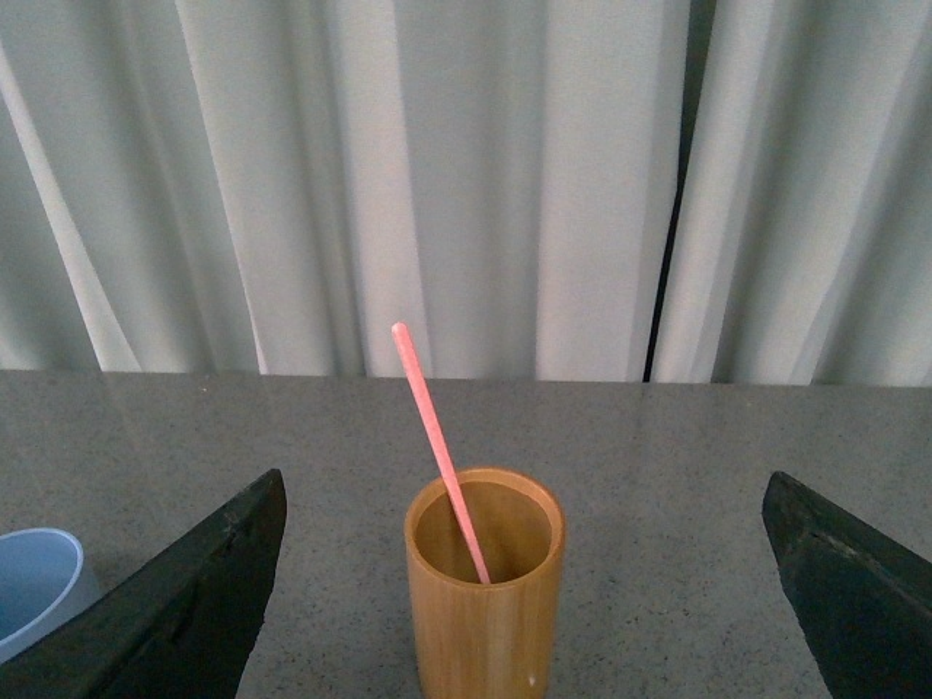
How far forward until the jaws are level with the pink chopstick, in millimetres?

187

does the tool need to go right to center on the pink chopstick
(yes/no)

No

